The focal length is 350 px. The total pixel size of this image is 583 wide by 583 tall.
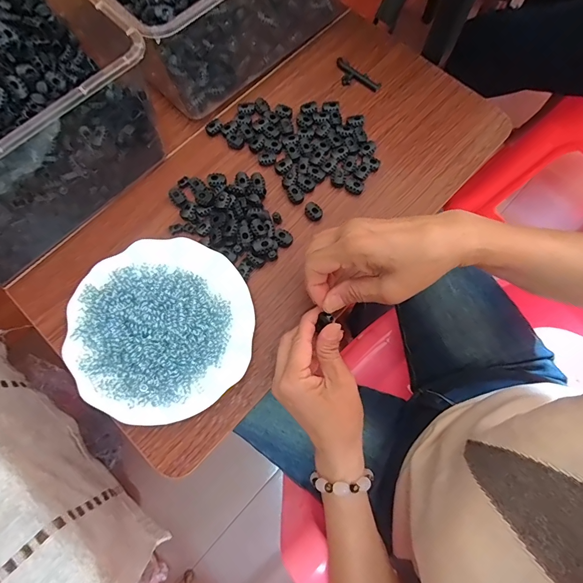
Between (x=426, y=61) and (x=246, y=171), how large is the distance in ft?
0.94

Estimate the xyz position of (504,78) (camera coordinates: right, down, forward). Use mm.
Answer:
(381, -381, 629)

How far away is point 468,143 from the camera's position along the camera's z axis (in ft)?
1.43

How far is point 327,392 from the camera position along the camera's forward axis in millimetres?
300

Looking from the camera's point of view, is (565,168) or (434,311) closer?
(434,311)

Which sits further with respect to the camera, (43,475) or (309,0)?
(309,0)

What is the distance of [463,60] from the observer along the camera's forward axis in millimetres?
693

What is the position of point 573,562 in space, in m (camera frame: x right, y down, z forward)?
(0.156, 0.149, 0.193)

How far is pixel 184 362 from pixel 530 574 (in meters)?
0.29

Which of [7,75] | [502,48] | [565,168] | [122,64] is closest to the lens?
[122,64]

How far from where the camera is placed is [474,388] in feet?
1.41

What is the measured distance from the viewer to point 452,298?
49.8 centimetres

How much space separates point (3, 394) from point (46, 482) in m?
0.14

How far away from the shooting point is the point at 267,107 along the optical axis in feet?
1.46

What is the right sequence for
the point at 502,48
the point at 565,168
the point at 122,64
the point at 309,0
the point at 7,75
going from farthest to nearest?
1. the point at 565,168
2. the point at 502,48
3. the point at 309,0
4. the point at 7,75
5. the point at 122,64

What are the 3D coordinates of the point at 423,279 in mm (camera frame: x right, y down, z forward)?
(104, -10, 275)

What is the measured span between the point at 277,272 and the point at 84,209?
22.9 cm

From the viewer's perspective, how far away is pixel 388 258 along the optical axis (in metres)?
0.27

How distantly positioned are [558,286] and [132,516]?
55.2 cm

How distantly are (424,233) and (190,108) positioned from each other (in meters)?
0.33

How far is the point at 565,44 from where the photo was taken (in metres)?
0.52

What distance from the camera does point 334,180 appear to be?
419 millimetres
